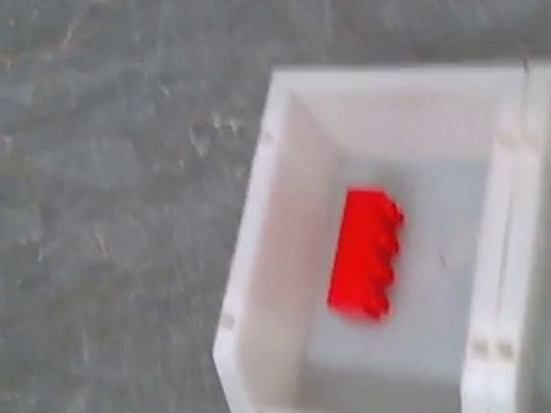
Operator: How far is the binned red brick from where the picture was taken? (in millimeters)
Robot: 372mm.
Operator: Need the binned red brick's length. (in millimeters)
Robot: 66mm.
